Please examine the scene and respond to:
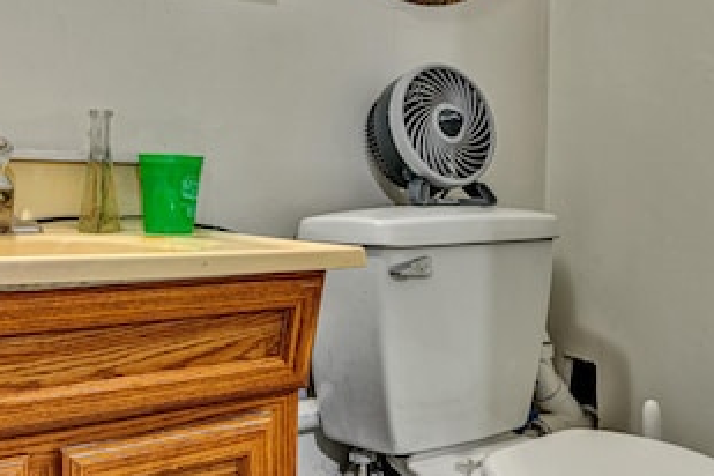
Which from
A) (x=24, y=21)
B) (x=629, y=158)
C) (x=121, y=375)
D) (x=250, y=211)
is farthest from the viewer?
(x=629, y=158)

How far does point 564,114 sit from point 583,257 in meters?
0.31

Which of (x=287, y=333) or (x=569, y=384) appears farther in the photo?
(x=569, y=384)

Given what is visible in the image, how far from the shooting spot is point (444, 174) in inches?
57.0

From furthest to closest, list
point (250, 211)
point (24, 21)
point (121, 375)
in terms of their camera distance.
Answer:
point (250, 211) > point (24, 21) > point (121, 375)

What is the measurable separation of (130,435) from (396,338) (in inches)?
21.4

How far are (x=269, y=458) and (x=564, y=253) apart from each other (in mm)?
1051

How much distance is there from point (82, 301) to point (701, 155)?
119 cm

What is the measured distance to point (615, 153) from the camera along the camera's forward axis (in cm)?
165

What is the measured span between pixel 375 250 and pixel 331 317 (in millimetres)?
139

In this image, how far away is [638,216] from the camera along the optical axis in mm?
1604

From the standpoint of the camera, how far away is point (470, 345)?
4.32 ft

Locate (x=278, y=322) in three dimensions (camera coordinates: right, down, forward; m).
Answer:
(-0.09, 0.09, 0.88)

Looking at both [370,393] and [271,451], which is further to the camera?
[370,393]

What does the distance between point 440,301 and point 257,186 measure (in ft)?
1.21

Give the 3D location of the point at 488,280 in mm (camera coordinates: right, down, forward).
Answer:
(214, 69, 1330)

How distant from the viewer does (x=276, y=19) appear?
138 centimetres

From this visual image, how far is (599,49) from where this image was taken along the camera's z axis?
168 centimetres

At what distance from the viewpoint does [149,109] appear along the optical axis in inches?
49.2

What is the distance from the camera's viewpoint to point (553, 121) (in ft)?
5.84

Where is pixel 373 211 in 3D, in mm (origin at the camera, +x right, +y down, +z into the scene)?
(26, -46, 1353)

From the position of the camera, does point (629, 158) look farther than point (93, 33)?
Yes

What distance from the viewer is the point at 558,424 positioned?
5.06 ft
